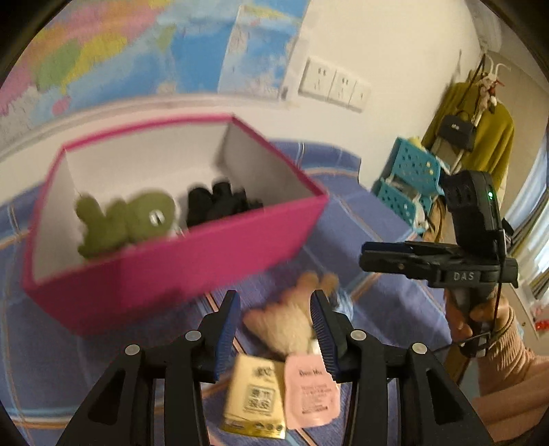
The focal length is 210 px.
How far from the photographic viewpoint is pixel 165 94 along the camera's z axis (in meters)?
0.239

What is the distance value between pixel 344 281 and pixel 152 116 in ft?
1.277

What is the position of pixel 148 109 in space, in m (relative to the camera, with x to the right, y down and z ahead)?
(-0.201, -0.207, 0.241)

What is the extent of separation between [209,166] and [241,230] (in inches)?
10.23

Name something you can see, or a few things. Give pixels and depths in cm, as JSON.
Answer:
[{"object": "pink box", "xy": [192, 271], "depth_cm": 16.5}, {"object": "green plush", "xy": [130, 219], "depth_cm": 18.4}]

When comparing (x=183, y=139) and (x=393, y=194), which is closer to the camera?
(x=183, y=139)

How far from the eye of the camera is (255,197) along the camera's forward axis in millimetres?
324

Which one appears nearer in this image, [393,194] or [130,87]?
[130,87]

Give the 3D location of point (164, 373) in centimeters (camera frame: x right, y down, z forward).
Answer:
(-4.2, 5.1, 6.1)

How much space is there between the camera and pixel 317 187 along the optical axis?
0.222 m

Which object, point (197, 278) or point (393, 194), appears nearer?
point (197, 278)

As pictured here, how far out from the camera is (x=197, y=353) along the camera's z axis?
0.068 meters

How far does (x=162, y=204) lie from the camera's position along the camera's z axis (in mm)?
207

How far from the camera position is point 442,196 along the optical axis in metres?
0.953

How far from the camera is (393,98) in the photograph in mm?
503

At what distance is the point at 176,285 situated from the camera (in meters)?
0.166

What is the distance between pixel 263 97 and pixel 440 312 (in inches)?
20.26

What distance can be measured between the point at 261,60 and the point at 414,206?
0.768 metres
